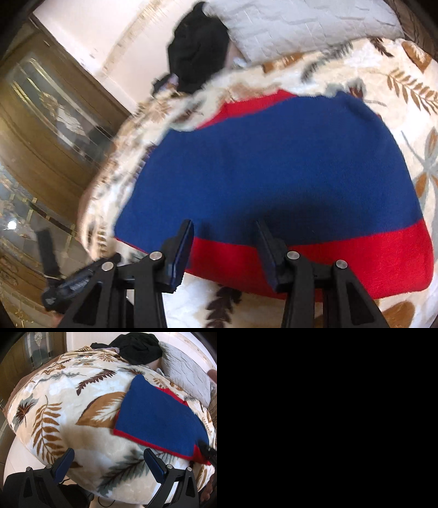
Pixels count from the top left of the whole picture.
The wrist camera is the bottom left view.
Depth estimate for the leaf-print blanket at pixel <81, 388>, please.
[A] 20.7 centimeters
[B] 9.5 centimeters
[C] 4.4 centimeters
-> [A] 20.7 centimeters
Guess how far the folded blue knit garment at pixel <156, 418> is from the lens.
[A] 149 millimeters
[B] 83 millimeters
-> [A] 149 millimeters
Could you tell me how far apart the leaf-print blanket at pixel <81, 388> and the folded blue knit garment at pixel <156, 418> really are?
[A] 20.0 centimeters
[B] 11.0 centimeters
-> [A] 20.0 centimeters
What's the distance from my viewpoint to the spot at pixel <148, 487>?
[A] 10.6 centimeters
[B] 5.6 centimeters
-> [A] 10.6 centimeters
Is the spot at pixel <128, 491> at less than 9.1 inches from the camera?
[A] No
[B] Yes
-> [B] Yes
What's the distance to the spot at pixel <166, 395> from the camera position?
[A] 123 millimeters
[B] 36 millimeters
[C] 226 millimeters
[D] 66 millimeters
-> [C] 226 millimeters
